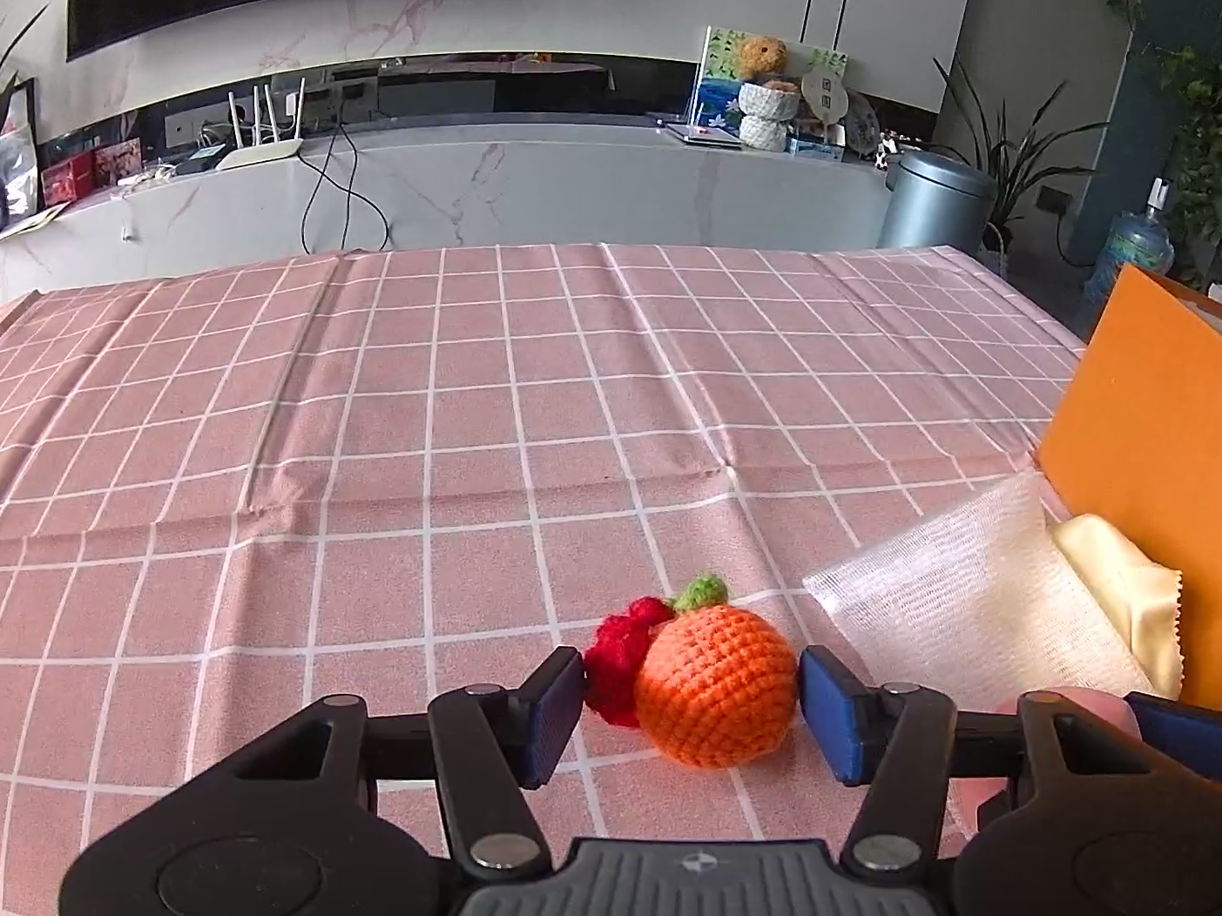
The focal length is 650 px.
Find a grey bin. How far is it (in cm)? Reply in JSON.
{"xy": [944, 198], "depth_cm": 130.0}
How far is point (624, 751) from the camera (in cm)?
16.5
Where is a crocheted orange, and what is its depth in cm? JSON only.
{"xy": [717, 678], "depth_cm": 14.3}
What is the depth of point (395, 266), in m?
0.37
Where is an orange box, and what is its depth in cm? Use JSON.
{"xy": [1191, 431], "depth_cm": 20.2}
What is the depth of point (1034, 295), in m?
1.86
